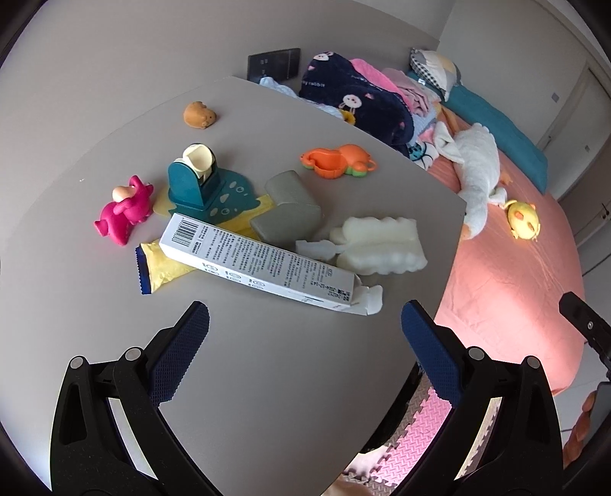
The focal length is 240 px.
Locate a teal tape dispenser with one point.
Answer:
(195, 183)

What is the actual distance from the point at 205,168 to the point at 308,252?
11.3 cm

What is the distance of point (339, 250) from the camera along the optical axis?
0.612 feet

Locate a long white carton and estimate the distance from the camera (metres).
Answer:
(264, 263), 0.153 metres

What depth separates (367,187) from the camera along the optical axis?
10.06 inches

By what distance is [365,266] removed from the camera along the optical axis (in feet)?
0.602

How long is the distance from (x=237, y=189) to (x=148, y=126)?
213mm

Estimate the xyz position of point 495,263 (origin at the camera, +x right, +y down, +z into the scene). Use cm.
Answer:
(65.6, 6.9, 62.4)

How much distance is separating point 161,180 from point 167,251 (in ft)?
0.386

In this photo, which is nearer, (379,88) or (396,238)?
(396,238)

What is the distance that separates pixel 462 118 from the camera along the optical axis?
1.233 metres

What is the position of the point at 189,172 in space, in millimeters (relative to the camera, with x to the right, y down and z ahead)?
(-96, -58, 171)

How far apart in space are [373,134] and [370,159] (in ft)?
0.834

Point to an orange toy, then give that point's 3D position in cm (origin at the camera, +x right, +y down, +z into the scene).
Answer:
(336, 162), at (3.2, -8.7, 24.4)

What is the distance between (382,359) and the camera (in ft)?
0.541

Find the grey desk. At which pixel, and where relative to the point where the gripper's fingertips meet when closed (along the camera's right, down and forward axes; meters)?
[267, 382], offset (-0.027, 0.063, 0.014)

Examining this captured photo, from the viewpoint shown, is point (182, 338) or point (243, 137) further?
point (243, 137)

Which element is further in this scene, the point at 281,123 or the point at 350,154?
the point at 281,123

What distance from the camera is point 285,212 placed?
0.184 meters

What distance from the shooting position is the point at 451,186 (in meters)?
0.744

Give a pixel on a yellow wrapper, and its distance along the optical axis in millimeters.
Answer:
(160, 267), 157 millimeters

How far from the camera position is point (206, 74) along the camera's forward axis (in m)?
0.330
